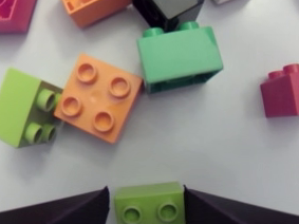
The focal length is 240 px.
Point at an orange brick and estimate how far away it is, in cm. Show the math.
Pixel: (98, 98)
Edge pixels: (82, 130), (113, 66)
Apparent span = sqrt((113 - 82)^2 + (130 - 66)^2) = 71 px
Physical span: about 3.2 cm
Depth = focal length * physical span / apparent span = 240 * 3.2 / 71 = 10.8 cm
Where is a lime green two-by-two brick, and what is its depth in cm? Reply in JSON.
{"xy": [150, 215], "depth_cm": 9.9}
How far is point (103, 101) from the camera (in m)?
0.10
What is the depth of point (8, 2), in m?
0.10
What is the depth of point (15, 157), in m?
0.12
